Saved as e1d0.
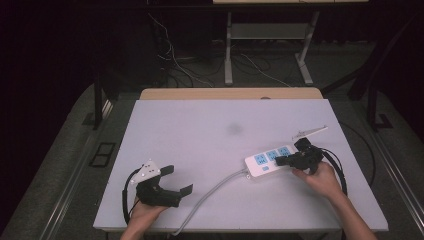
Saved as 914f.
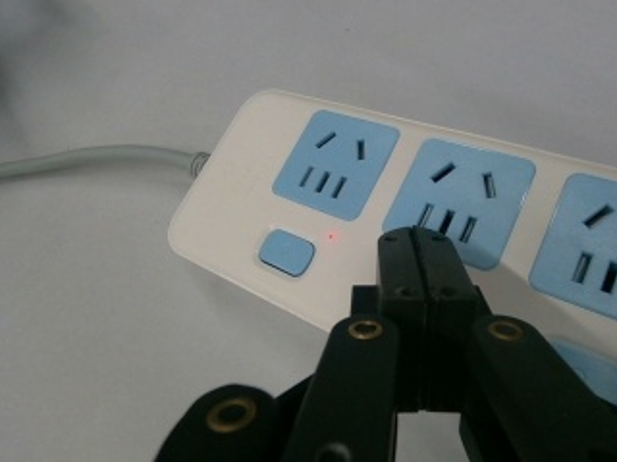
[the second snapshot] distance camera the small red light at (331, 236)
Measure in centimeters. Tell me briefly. 12.5cm, roughly.
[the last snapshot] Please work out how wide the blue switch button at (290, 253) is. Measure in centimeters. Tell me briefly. Probably around 1.2cm.
